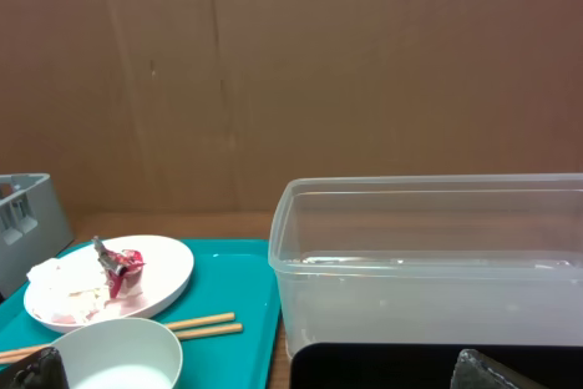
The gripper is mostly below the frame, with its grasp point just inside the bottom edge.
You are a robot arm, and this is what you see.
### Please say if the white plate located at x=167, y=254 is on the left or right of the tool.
left

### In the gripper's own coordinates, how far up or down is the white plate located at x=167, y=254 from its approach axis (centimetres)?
down: 17.1

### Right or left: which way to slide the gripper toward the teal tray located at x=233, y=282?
left

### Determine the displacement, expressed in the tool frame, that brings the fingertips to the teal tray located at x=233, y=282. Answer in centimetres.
left: 2.9, down: 18.1 and forward: 31.8

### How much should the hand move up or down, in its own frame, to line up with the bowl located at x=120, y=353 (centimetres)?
down: 17.1

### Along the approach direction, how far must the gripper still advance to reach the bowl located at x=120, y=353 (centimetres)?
19.2

